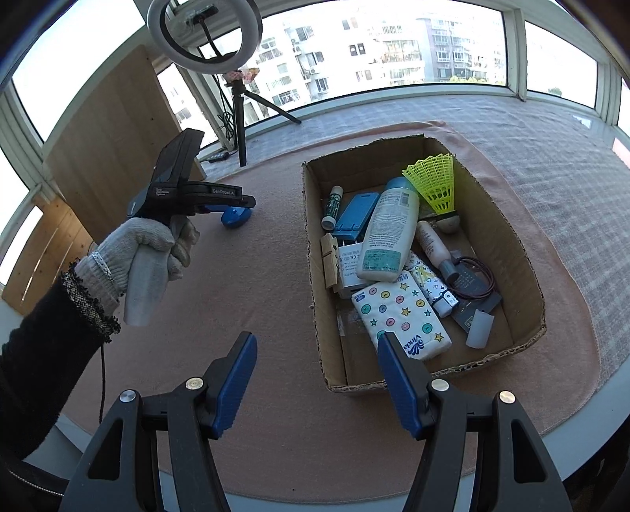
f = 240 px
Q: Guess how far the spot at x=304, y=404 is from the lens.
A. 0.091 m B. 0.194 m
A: B
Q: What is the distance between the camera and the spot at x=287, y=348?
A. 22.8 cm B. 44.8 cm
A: A
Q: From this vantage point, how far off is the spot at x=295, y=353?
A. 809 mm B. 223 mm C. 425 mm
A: B
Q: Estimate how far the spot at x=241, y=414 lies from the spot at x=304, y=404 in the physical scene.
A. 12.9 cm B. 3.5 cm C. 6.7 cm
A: C
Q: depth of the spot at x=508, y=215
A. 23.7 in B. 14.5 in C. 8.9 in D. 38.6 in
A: C
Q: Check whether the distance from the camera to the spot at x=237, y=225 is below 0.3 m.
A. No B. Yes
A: A
